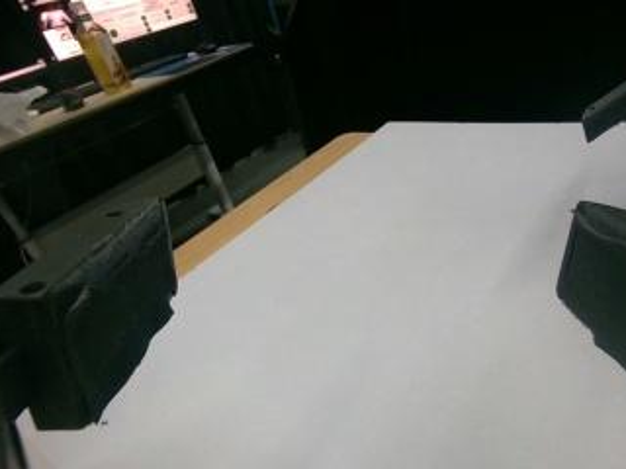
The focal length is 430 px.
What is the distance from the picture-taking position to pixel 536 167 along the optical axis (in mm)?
448

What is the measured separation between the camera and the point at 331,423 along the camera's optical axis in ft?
0.859

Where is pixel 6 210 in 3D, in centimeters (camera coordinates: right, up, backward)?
(-96.8, 7.8, -139.3)

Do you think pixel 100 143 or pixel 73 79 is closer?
pixel 73 79

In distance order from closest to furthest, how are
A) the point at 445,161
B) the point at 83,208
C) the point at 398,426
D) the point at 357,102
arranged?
the point at 398,426 → the point at 445,161 → the point at 357,102 → the point at 83,208

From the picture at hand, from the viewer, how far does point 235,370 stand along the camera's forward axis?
321mm

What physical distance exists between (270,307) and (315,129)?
1.359 meters

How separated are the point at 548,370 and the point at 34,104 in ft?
5.036

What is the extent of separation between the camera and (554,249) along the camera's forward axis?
1.102 feet

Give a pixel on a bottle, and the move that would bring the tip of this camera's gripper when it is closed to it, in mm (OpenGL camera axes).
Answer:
(102, 53), offset (-603, 508, -1121)

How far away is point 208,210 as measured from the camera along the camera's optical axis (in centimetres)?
215.5

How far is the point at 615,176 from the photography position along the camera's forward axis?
15.59 inches

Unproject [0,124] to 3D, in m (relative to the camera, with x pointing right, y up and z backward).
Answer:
(-0.739, 0.263, -1.044)

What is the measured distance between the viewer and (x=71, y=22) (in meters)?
1.449

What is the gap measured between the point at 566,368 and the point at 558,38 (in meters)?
0.833

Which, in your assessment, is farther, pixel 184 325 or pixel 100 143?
pixel 100 143

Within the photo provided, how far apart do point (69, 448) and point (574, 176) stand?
49.4cm

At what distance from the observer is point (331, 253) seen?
0.417 metres
